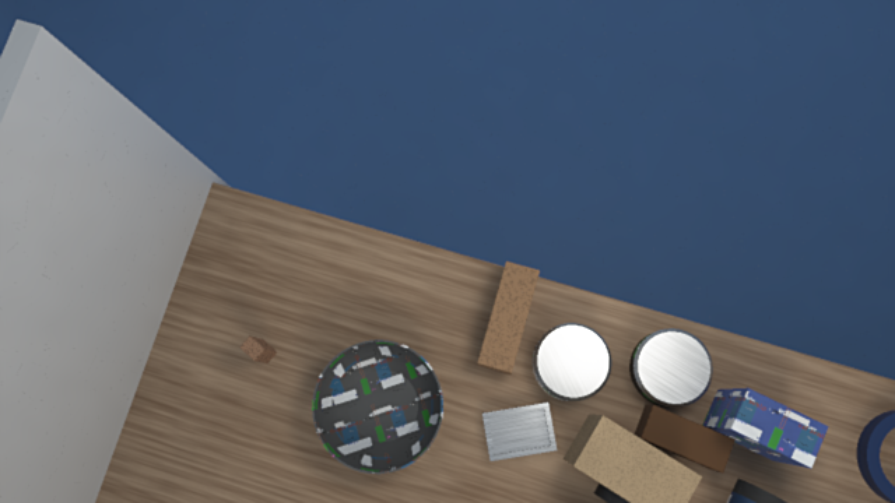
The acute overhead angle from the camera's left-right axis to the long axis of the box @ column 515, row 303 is 74 degrees.
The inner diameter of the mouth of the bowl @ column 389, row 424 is 137 millimeters.
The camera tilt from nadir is 11 degrees.
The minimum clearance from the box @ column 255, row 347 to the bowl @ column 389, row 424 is 67 millimeters.
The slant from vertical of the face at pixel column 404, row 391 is 90 degrees.
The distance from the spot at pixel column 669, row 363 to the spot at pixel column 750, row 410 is 105 millimeters.
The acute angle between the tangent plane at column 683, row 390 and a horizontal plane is 0 degrees.
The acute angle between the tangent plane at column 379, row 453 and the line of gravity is 46 degrees.
